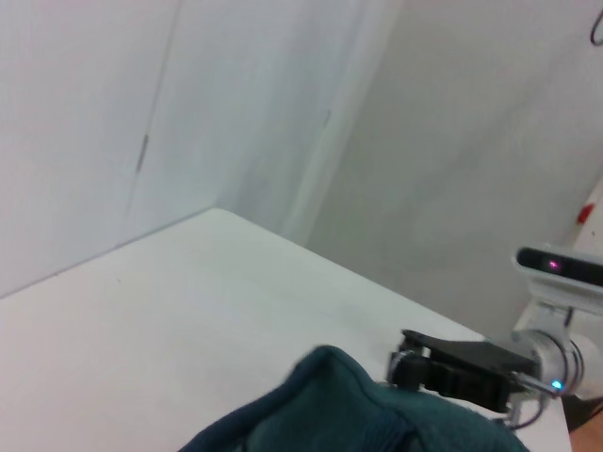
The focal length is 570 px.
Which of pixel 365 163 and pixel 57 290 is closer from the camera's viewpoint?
pixel 57 290

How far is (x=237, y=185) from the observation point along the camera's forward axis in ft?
3.309

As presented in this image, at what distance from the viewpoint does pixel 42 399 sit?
0.461 metres

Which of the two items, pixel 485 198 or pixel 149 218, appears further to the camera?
pixel 485 198

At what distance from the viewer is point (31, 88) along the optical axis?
459 millimetres

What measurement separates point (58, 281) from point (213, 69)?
0.315 meters

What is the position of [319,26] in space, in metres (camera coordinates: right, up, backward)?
(0.043, 0.356, -1.016)

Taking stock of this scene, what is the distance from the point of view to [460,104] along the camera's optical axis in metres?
1.623

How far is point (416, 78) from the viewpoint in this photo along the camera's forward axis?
5.383 ft

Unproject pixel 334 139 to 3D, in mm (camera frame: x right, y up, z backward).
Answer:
(104, 241, -1556)

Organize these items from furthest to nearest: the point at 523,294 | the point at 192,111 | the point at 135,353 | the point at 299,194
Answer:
the point at 523,294 > the point at 299,194 > the point at 192,111 > the point at 135,353

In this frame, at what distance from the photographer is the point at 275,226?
1395 millimetres

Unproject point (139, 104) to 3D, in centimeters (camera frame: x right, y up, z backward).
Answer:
(-16.4, 13.2, -60.9)

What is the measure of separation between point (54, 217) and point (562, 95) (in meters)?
1.395

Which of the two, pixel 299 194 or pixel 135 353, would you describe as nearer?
pixel 135 353

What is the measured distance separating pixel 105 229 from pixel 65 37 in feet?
0.826

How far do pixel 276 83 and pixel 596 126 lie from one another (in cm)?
101.2

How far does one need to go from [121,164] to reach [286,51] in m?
0.403

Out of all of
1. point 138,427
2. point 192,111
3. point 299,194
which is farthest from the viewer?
point 299,194

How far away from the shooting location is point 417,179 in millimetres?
1721

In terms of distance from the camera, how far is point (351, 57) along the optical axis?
1.328 metres

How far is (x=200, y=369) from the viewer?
1.855ft

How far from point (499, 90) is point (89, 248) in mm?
1281
